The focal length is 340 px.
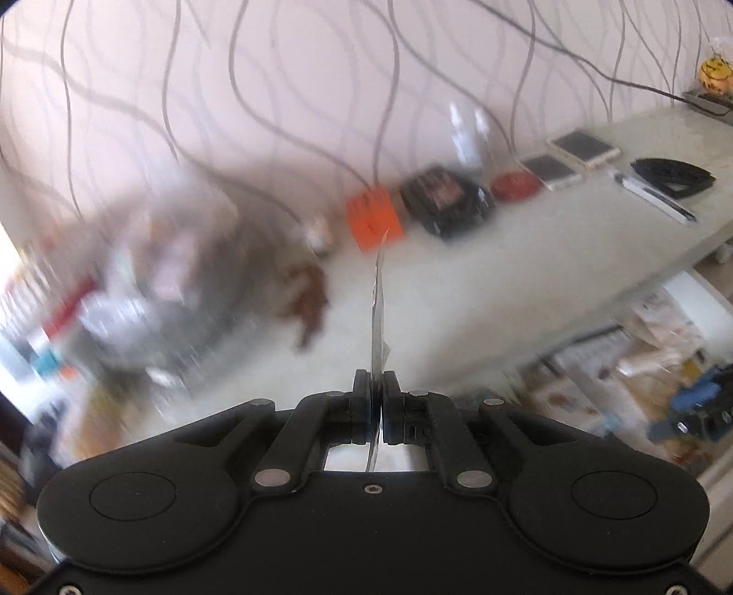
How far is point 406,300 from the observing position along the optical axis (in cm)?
37.3

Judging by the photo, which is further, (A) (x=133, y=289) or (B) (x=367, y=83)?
(B) (x=367, y=83)

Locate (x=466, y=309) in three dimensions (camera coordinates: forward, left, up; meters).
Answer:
(0.330, -0.092, -0.012)

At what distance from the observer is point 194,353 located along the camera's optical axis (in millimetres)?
390

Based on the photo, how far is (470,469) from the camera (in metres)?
0.06

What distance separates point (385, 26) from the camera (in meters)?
0.41

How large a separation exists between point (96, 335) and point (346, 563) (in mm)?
464

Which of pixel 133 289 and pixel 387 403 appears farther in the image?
pixel 133 289

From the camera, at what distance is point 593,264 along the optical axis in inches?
11.77

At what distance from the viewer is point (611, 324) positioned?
0.38 metres

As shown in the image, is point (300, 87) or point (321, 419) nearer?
point (321, 419)

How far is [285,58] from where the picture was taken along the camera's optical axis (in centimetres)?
42.1

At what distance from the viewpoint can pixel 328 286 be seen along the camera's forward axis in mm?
454

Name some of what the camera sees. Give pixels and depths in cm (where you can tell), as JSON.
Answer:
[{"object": "thin flat foil packet", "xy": [379, 293]}, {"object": "white marble-look tabletop", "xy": [458, 293], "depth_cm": 35.1}]

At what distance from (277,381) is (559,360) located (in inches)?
13.39

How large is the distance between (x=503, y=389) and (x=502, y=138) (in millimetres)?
427

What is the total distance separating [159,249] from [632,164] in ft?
2.13

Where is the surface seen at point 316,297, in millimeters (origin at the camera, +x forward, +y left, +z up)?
(439, 72, -1)
